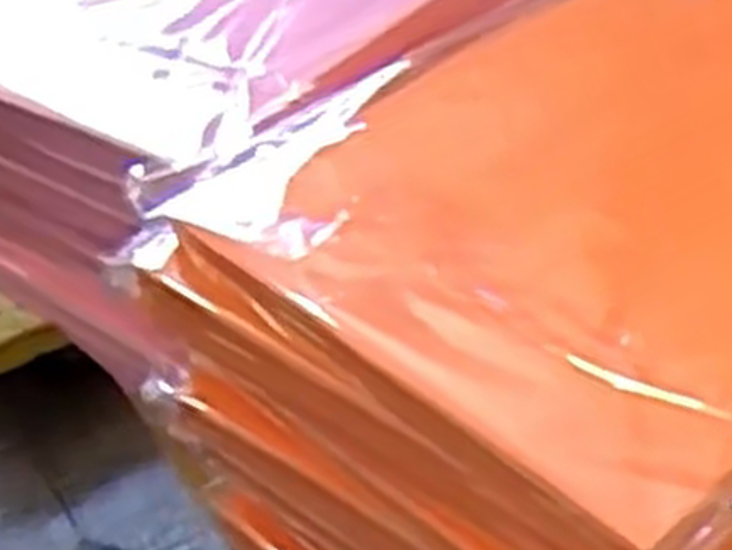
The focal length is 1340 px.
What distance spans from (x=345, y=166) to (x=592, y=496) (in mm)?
169

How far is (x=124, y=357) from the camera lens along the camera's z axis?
645mm

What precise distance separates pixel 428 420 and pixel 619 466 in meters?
0.068

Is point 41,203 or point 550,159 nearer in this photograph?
point 550,159

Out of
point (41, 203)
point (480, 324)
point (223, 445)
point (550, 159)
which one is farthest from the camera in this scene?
point (41, 203)

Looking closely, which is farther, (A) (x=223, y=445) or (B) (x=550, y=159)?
(A) (x=223, y=445)

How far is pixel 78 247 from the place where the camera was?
0.602 metres

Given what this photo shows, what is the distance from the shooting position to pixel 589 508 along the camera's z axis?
1.226 ft

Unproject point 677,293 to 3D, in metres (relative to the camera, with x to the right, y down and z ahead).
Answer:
(0.100, 0.006, 0.421)

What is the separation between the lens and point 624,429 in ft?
1.255

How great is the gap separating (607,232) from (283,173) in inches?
4.82

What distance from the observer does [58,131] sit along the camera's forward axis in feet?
1.803

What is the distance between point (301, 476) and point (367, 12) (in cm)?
20.7

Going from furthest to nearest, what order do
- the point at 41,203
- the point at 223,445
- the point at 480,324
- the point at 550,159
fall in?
the point at 41,203
the point at 223,445
the point at 550,159
the point at 480,324

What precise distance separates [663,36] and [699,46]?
0.048ft

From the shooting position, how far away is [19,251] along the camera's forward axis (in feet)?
2.104

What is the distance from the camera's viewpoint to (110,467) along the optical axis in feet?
5.616

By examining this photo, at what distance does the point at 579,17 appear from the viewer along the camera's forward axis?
0.557 meters

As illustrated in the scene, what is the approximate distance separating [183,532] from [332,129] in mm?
1206

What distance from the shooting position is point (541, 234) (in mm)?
446

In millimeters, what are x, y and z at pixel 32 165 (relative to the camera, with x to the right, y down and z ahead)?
(-130, -43, 575)

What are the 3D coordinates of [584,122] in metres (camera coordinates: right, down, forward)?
(0.080, -0.056, 0.488)
